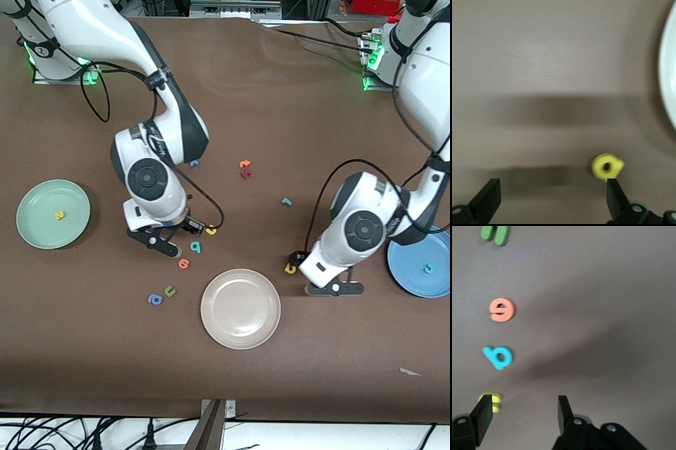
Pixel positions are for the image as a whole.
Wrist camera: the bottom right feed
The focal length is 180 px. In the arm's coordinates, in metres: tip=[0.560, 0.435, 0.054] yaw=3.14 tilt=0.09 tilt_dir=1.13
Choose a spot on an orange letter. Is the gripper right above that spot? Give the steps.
Orange letter: at (502, 310)
Where the gripper would land: (530, 377)
Error right in the picture ≈ -0.029 m
Error up in the picture ≈ 0.083 m
Picture right, in the arm's axes = (cos(yaw), sin(yaw)) = (cos(3.14), sin(3.14)) = (-1.000, 0.002)
Picture up, in the arm's axes = (-sin(yaw), cos(yaw)) = (-0.002, -1.000)
Move = error right · picture right + error up · picture up = -0.029 · (-1.000, 0.002) + 0.083 · (-0.002, -1.000) = (0.029, -0.083) m
Goal = tip + move = (0.560, 0.435) + (0.029, -0.083) = (0.589, 0.352) m
Distance to move = √(0.029² + (-0.083)²) = 0.088 m
Lined up (within 0.02 m)? 0.088 ≥ 0.02, so no
